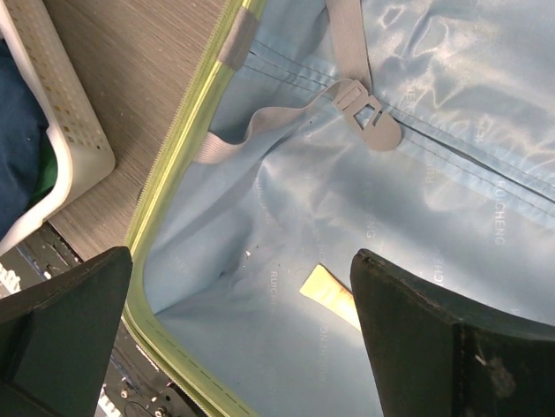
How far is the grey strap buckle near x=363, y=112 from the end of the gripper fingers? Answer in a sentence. The gap between the jaw tips and the grey strap buckle near x=363, y=112 is about 19.4 cm.
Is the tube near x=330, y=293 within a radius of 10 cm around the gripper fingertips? no
